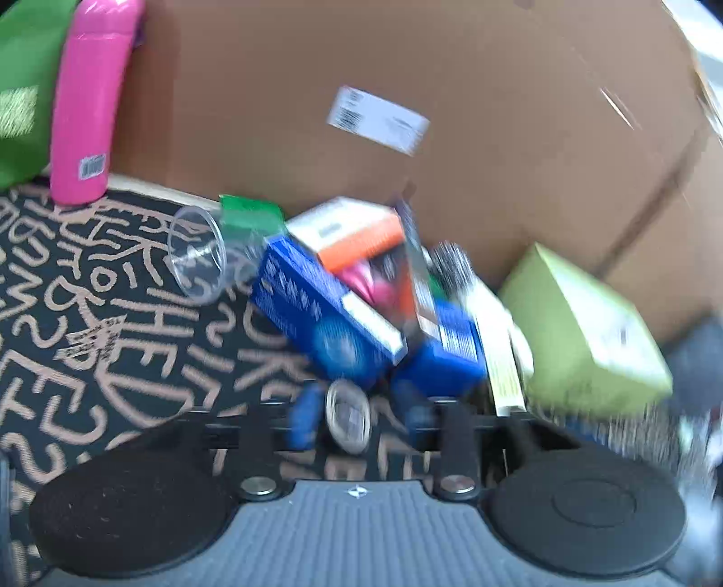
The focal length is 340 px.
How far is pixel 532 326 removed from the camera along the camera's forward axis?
1.082 feet

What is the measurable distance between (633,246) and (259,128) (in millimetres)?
501

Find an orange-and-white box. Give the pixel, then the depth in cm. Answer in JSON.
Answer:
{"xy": [348, 230], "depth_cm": 23.7}

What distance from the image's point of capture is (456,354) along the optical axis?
0.724 ft

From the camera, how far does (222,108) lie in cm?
24.6

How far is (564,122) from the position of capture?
0.841 feet

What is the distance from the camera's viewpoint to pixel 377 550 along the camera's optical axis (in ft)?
0.146

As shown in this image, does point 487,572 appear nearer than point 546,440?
Yes

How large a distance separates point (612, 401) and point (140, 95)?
59.9 cm

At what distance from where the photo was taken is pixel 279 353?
226mm

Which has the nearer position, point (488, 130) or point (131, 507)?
point (131, 507)

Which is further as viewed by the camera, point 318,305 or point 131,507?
point 318,305

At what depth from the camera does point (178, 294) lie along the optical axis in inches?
8.58

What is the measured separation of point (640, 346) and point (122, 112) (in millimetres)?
739

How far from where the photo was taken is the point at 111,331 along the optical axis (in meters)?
0.174

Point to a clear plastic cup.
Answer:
[201, 253]

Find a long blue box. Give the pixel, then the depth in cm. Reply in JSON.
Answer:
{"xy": [326, 312], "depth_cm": 21.3}

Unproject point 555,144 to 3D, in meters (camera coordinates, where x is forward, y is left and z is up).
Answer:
(0.276, -0.204, 0.169)

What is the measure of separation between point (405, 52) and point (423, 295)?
205 mm

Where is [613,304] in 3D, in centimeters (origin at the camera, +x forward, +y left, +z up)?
(40.2, -38.4, 0.5)
